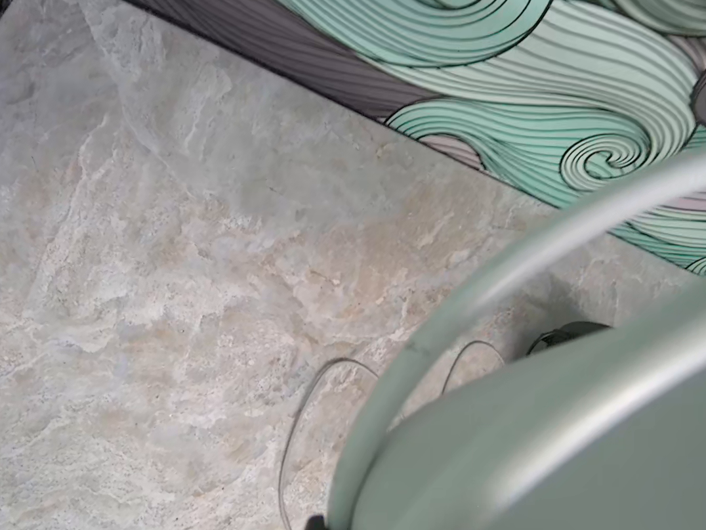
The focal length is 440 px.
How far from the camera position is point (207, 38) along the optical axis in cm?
53.9

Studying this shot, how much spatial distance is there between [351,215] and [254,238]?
0.119 metres

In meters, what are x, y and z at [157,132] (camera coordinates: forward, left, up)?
(0.460, 0.206, 0.128)

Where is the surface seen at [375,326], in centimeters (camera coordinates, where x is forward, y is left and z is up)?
(48.6, -2.3, -6.5)

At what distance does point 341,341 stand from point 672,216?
530 millimetres

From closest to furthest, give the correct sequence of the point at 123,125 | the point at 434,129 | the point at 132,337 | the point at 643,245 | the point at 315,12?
the point at 132,337 < the point at 123,125 < the point at 315,12 < the point at 434,129 < the point at 643,245

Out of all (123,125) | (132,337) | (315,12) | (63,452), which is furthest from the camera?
(315,12)

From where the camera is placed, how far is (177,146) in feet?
1.521

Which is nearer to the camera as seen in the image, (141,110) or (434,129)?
(141,110)

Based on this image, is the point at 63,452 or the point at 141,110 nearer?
the point at 63,452

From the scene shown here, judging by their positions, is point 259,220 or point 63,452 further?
point 259,220

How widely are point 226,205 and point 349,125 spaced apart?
19.0 centimetres

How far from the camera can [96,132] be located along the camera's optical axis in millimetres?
436

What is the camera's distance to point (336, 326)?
1.538ft

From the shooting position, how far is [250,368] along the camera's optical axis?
42.1cm

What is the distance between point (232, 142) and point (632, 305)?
0.591 m

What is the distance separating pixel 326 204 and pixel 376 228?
0.216 ft

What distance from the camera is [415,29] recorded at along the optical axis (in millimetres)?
492

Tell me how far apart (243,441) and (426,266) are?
27.8cm

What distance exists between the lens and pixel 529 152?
0.609m

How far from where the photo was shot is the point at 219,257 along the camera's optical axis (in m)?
0.443

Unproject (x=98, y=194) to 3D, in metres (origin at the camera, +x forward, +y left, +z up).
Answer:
(0.418, 0.245, 0.063)

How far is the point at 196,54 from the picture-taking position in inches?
19.93
